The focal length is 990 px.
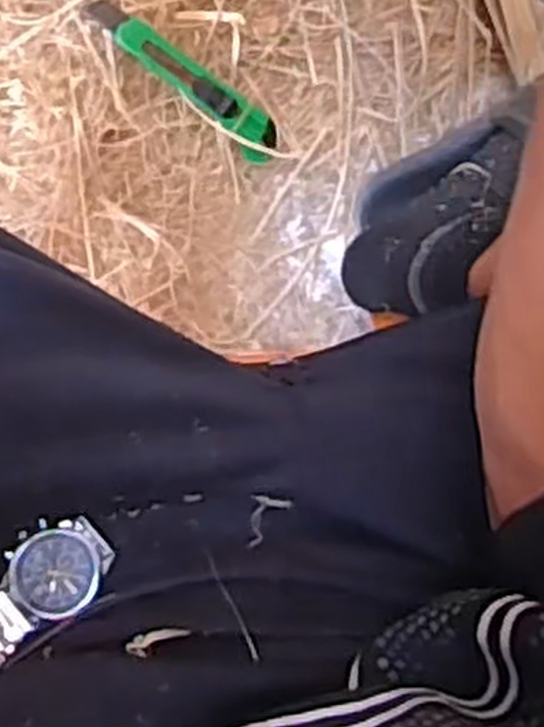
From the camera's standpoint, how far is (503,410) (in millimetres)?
388

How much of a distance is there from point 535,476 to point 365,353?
0.357 ft

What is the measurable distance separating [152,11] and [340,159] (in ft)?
0.588

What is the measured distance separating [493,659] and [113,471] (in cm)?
15.9

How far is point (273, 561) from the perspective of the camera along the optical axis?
411 millimetres

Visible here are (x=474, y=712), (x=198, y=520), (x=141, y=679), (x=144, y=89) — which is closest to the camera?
(x=474, y=712)

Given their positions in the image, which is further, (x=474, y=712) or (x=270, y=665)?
(x=270, y=665)

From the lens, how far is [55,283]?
37.7cm

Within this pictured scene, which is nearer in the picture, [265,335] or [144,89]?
[144,89]

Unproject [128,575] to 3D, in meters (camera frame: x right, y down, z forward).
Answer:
(-0.061, 0.088, 0.422)

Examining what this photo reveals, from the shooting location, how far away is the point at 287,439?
16.53 inches

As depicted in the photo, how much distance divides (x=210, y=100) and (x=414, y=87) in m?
0.157

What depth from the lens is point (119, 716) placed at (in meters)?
0.385

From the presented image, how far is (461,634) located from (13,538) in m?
0.188

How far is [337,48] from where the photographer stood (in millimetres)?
708

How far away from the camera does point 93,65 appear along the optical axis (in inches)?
26.74

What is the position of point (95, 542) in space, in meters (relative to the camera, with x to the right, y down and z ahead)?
(-0.076, 0.076, 0.428)

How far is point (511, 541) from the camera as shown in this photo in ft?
1.217

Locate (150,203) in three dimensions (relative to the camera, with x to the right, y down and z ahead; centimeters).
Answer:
(-9.2, -12.0, 73.3)

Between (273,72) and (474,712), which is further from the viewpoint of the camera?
(273,72)

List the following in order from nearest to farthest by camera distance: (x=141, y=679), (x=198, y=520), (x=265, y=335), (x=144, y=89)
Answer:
1. (x=141, y=679)
2. (x=198, y=520)
3. (x=144, y=89)
4. (x=265, y=335)

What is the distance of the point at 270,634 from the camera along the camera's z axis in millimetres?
401

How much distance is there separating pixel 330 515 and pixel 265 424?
0.048m
